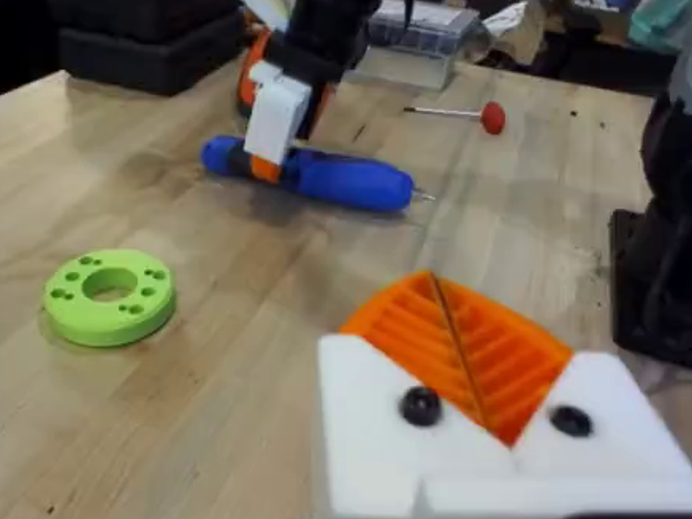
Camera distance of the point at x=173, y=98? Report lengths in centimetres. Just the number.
71.5
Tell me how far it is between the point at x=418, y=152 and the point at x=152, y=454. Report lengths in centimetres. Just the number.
46.2
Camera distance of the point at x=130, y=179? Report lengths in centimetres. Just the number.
54.8
